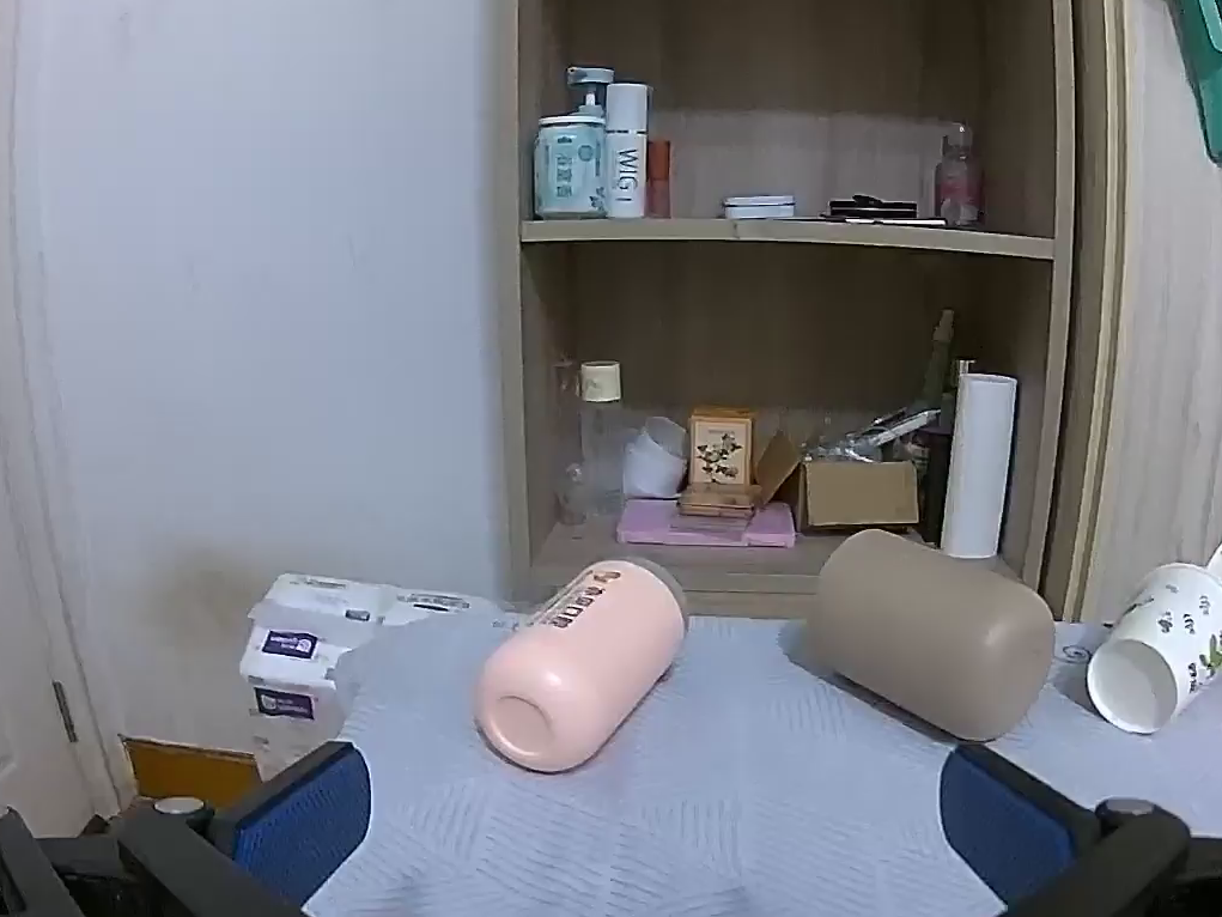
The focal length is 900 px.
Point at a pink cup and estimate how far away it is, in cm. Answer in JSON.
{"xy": [564, 681], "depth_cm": 35.4}
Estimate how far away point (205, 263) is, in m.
1.109
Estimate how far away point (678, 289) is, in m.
0.995
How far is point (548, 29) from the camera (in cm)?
76.6
